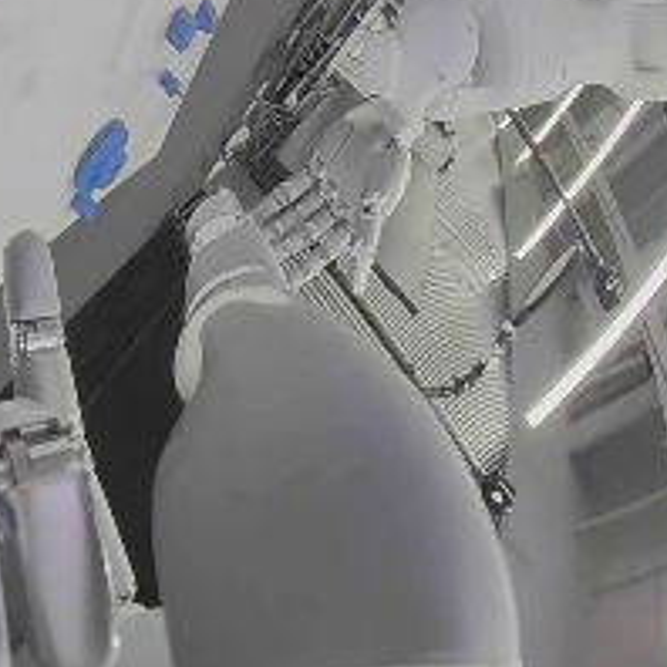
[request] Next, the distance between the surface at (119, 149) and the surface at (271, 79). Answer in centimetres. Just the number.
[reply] 58.0
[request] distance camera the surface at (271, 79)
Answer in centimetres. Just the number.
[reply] 84.6
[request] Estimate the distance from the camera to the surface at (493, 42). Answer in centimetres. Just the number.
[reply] 45.0
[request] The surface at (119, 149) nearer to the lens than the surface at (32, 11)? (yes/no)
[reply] no
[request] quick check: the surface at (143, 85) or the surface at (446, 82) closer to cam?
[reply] surface at (143, 85)
